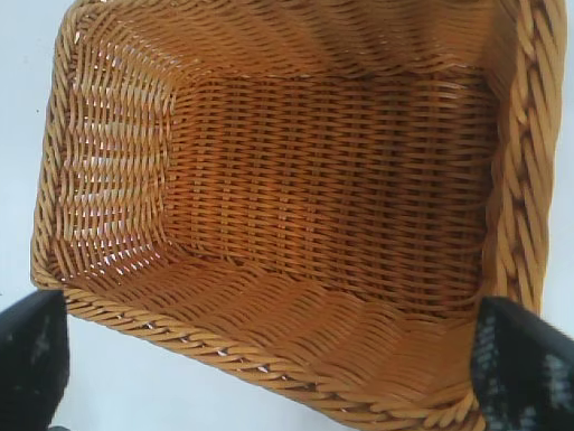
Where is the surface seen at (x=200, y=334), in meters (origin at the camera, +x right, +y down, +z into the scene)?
(-0.038, 0.052, 0.253)

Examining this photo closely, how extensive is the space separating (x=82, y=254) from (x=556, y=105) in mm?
251

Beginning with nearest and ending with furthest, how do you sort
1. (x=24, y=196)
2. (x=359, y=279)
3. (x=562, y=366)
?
(x=562, y=366), (x=359, y=279), (x=24, y=196)

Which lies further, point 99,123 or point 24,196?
point 24,196

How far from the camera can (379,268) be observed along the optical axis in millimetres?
302

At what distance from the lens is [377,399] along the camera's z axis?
21.3 centimetres

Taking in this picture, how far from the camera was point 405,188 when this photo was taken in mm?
297

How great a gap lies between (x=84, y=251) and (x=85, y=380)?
0.171 metres

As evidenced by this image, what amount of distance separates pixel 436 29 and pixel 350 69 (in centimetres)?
6.5

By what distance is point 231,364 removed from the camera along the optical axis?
0.241 metres

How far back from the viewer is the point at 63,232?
0.317m

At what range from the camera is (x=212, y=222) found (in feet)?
1.188

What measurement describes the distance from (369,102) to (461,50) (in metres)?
0.060

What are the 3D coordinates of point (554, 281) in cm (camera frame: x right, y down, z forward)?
(11.9, 2.9, 26.5)

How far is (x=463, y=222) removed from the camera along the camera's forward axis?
0.282 m

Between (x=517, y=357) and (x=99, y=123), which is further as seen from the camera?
(x=99, y=123)

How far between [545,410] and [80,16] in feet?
0.936

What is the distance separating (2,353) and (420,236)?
0.748ft

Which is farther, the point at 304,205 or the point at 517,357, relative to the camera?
the point at 304,205

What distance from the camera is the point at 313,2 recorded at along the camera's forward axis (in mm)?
244

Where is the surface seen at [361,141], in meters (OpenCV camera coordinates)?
(0.040, -0.039, 0.309)

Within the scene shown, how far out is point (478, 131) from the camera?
27.9 centimetres

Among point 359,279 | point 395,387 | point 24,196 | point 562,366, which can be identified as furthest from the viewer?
point 24,196
